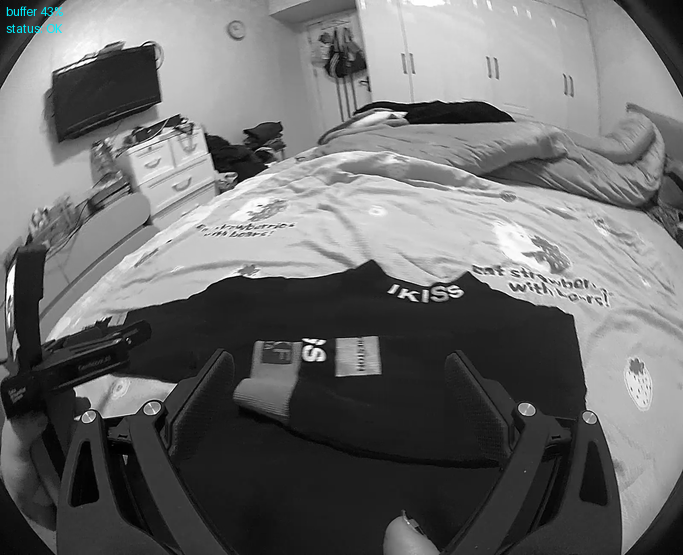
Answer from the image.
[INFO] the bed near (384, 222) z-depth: 46 centimeters
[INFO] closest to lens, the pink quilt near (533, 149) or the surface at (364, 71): the pink quilt near (533, 149)
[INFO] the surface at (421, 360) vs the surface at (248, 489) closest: the surface at (248, 489)
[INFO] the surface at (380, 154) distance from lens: 61 centimeters
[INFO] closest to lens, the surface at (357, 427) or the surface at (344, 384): the surface at (357, 427)
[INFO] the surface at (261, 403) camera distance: 19 centimeters
